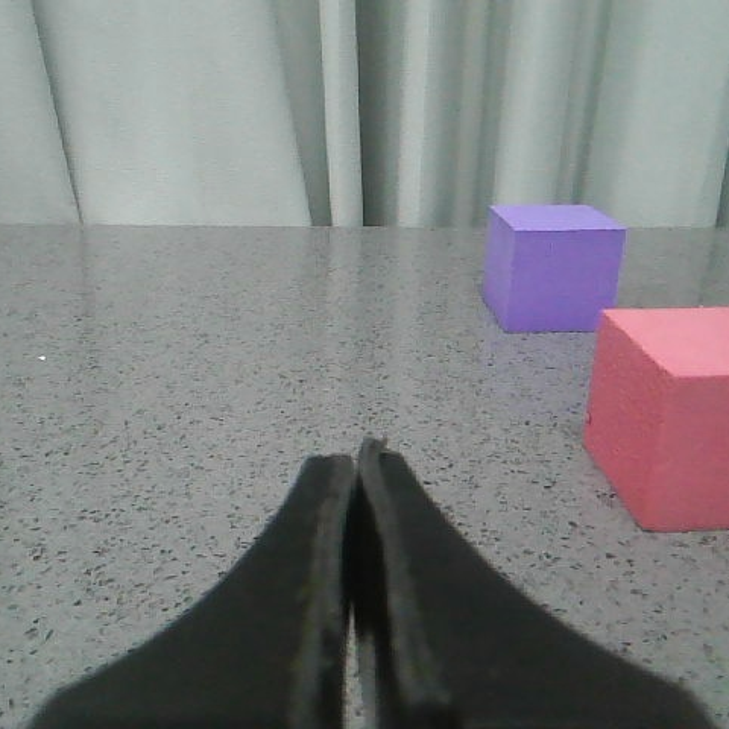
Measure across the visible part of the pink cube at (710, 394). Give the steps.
True size ≈ 8.2 cm
Edges: (710, 309), (710, 527)
Size in pixels = 527 − 309 = 218 px
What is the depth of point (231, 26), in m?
0.585
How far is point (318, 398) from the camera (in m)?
0.345
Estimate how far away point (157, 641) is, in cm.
6.7
